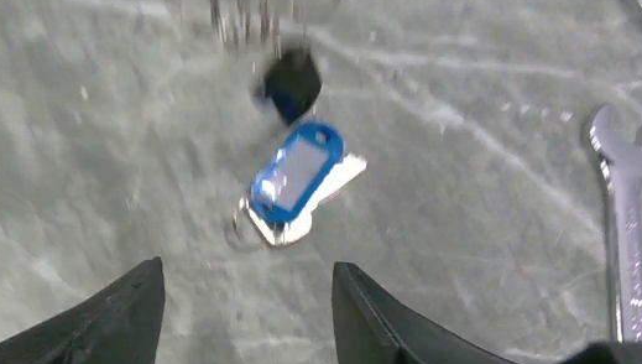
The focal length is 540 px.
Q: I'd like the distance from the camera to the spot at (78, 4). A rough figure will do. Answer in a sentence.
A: Measured from the camera, the spot at (78, 4) is 8 in away.
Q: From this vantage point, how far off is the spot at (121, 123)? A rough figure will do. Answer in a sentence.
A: The photo places the spot at (121, 123) at a depth of 8 in.
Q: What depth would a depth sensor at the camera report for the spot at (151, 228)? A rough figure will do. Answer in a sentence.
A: The spot at (151, 228) appears at a camera distance of 7 in.
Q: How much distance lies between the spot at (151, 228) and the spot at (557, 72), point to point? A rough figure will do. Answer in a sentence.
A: The estimated distance from the spot at (557, 72) to the spot at (151, 228) is 8 in.
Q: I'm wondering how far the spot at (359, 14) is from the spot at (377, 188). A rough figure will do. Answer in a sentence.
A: Taking depth into account, the spot at (377, 188) and the spot at (359, 14) are 3 in apart.
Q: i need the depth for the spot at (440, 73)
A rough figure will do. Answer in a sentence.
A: From where the picture was taken, the spot at (440, 73) is about 10 in away.
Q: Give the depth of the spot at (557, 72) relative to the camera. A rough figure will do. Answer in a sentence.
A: The distance between the lens and the spot at (557, 72) is 10 in.
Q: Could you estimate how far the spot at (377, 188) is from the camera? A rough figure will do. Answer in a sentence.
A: In camera coordinates, the spot at (377, 188) has a depth of 9 in.
